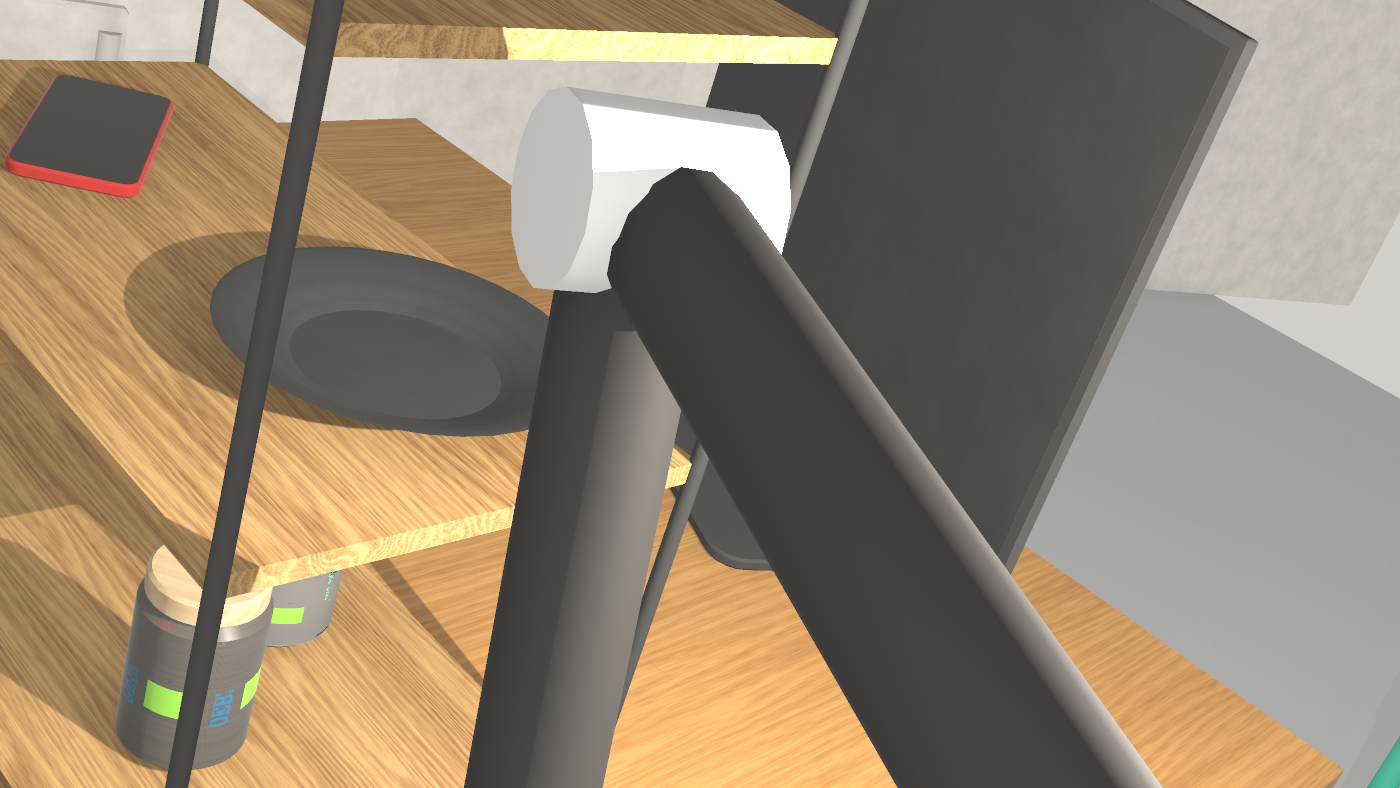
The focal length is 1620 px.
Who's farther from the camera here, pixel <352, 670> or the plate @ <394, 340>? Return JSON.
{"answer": "pixel <352, 670>"}

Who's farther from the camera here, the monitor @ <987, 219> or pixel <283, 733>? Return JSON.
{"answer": "monitor @ <987, 219>"}

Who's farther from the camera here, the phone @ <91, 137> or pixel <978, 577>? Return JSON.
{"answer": "phone @ <91, 137>"}

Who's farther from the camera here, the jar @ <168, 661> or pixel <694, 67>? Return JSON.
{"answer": "pixel <694, 67>"}

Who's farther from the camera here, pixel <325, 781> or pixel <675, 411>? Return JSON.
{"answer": "pixel <325, 781>"}

